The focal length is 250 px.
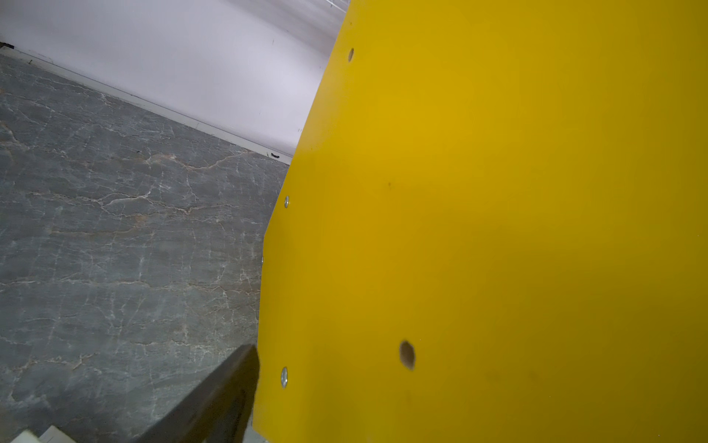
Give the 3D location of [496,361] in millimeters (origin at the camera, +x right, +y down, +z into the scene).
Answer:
(28, 27, 50)

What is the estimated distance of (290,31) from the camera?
12.09 inches

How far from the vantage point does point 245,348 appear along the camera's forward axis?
0.09m

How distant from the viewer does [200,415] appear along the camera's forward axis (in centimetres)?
6.2

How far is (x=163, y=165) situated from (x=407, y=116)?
0.37 m

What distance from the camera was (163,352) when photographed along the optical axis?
0.802 feet

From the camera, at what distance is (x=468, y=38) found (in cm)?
6.1

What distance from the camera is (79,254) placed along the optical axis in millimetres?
249

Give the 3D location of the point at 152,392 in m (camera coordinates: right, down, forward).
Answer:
(-0.190, 0.150, 0.228)

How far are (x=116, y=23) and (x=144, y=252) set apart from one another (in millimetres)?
262

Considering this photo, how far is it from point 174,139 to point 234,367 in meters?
0.38

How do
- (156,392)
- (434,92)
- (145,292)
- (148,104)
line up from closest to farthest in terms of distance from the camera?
(434,92)
(156,392)
(145,292)
(148,104)

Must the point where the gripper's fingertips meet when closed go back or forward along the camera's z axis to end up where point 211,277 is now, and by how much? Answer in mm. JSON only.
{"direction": "forward", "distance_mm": 199}

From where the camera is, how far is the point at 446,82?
0.214 feet

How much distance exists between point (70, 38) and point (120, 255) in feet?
0.91

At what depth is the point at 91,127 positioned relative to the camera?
310 mm

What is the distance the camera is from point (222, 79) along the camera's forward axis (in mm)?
352

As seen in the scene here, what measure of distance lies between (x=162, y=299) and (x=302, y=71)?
311 mm

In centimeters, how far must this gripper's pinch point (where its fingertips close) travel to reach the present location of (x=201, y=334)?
24.6

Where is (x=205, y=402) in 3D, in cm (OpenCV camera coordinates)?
(-4.0, 4.5, 6.5)

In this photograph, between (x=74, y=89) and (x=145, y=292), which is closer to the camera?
(x=145, y=292)

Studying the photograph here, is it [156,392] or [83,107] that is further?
[83,107]

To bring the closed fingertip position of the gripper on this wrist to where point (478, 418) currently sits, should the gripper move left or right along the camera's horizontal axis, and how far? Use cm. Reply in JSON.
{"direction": "right", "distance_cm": 2.5}

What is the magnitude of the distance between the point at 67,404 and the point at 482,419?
0.32 meters

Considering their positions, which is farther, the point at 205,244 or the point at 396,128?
the point at 205,244

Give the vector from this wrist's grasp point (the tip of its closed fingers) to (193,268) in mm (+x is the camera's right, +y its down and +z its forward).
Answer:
(-191, 4, 195)

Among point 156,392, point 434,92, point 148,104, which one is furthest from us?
point 148,104
